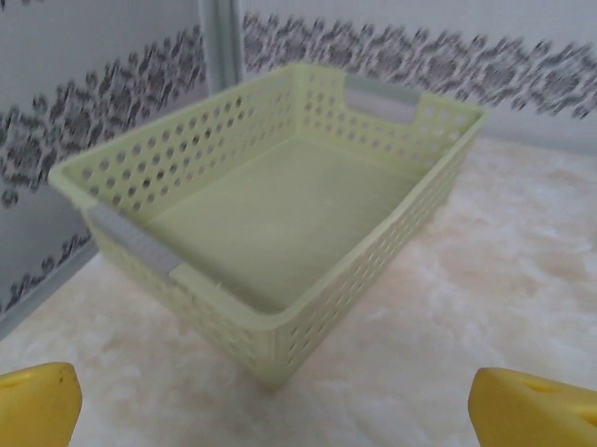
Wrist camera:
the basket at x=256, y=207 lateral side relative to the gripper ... left
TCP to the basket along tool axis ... 0.27m
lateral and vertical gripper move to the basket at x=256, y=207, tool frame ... 0.02m left and 0.06m down
